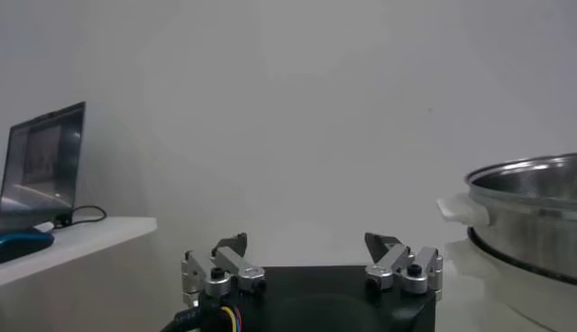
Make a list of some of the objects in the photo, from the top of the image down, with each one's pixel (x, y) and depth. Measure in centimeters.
black laptop: [42, 156], 73.5 cm
silver metal pot: [524, 213], 27.3 cm
black cable: [65, 222], 55.6 cm
blue computer mouse: [13, 244], 37.1 cm

